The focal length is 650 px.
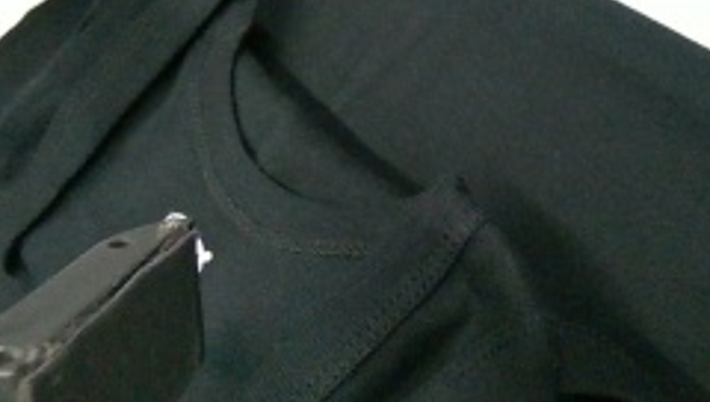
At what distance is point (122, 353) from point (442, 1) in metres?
0.166

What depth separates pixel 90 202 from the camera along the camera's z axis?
0.771 ft

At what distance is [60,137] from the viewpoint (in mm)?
250

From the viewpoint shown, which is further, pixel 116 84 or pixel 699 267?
pixel 116 84

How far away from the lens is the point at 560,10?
0.186 m

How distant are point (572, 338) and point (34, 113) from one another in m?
0.212

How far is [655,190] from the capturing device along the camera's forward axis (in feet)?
0.507

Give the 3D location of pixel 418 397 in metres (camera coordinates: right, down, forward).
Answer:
(0.015, 0.047, 0.152)

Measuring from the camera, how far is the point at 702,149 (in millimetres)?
154

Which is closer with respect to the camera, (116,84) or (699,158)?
(699,158)

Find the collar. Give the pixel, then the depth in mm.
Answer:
(291, 178), 203 mm

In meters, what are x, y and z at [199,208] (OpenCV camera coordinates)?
(-0.049, 0.002, 0.213)

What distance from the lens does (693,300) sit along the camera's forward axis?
0.463 feet

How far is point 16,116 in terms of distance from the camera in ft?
0.848

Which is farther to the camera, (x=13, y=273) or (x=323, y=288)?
(x=13, y=273)

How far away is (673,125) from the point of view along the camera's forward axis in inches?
6.29
